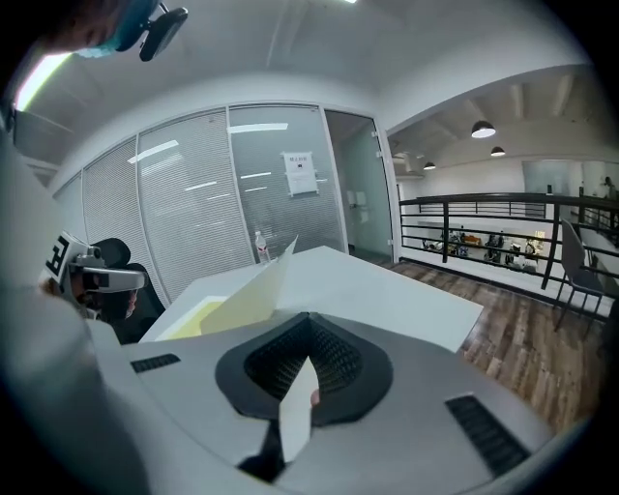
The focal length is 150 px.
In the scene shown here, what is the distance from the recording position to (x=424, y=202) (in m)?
1.82

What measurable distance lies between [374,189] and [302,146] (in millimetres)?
1283

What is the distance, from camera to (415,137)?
2.62m

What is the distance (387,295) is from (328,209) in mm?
1356

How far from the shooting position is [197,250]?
1.24 metres

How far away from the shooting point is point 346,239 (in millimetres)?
1764

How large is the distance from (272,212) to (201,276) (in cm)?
98.6

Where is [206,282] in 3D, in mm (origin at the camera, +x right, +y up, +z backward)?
(-633, -231, -773)

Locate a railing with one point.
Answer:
[485,231]

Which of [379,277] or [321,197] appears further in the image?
[321,197]

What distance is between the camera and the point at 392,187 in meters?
1.89

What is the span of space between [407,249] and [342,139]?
214.2 cm

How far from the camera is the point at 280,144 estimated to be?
4.471ft

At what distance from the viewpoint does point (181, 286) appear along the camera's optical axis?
47.23 inches

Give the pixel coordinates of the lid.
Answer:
(252,281)

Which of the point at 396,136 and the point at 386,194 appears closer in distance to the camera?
the point at 386,194

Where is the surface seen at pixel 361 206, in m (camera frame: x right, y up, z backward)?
(0.866, 0.656, -2.366)

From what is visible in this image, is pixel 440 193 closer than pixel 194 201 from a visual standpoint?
No

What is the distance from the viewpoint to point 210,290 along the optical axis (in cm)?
65.9
